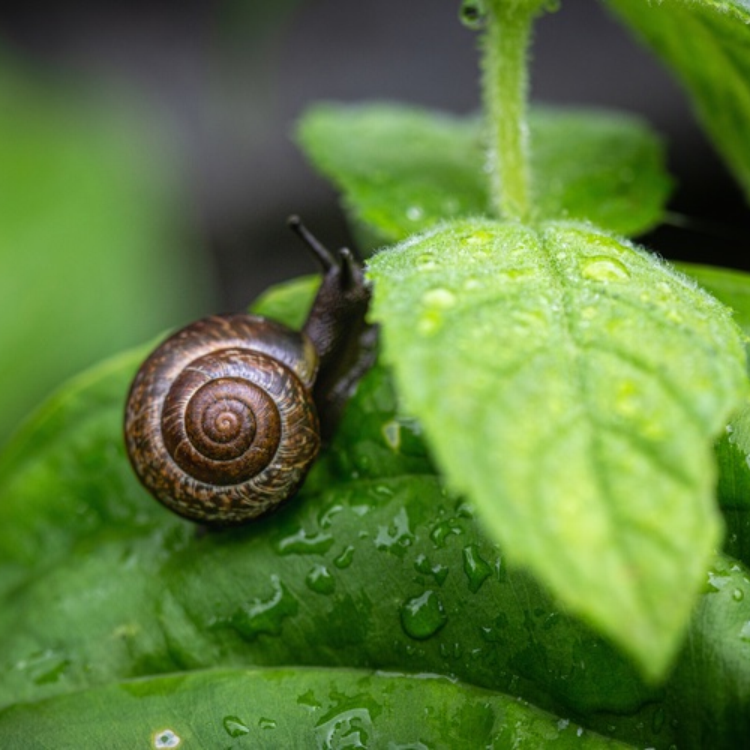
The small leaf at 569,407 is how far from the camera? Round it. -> 0.14 meters
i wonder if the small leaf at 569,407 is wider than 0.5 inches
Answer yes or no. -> yes
